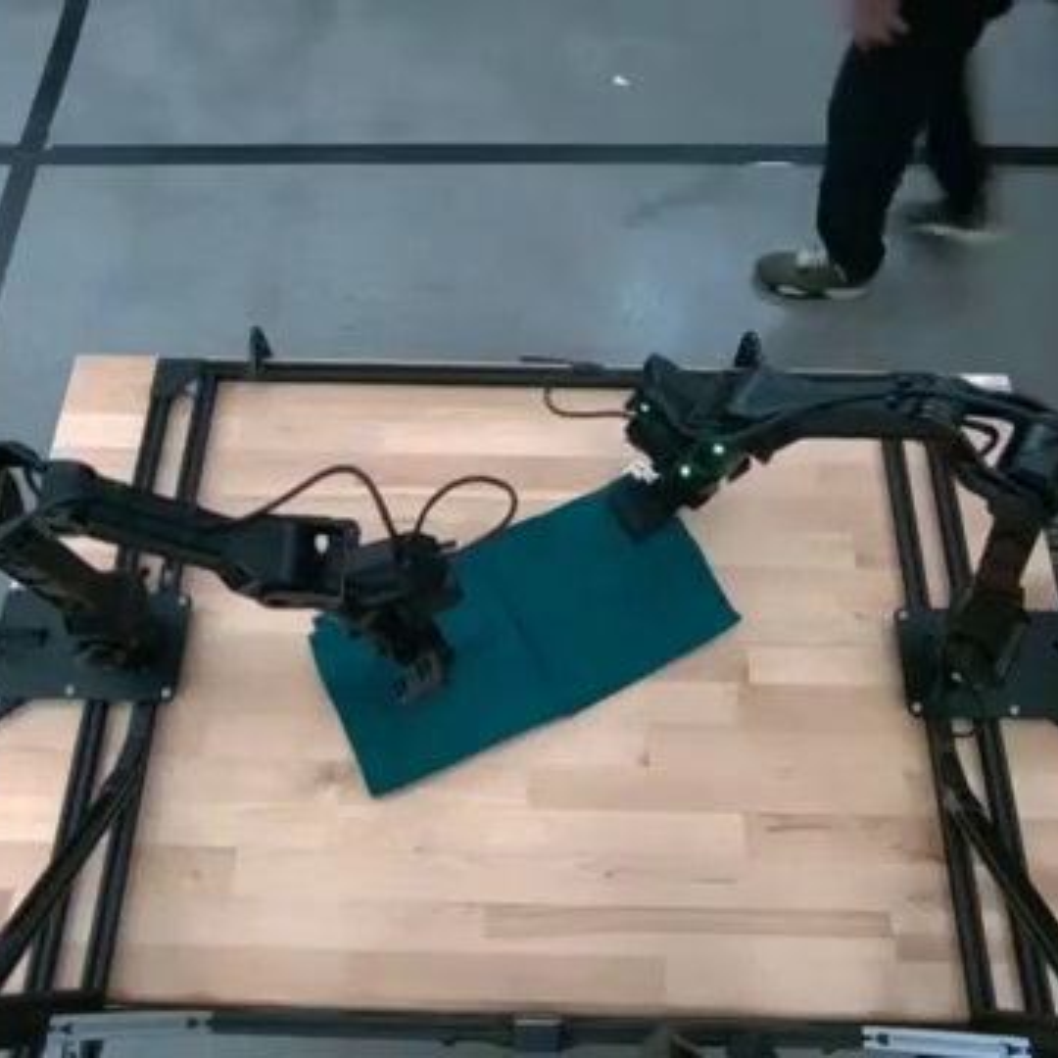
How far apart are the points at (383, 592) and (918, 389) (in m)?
0.476
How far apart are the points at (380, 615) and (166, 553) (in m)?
0.210
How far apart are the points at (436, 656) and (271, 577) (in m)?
0.185
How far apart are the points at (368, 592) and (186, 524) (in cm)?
16.5
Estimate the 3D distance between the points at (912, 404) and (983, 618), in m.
0.273
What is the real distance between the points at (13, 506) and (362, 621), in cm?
30.7
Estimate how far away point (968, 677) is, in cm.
95.4
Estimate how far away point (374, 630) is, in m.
0.893
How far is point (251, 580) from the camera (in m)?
0.780
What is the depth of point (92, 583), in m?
0.873
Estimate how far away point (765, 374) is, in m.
0.873
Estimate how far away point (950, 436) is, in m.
0.727
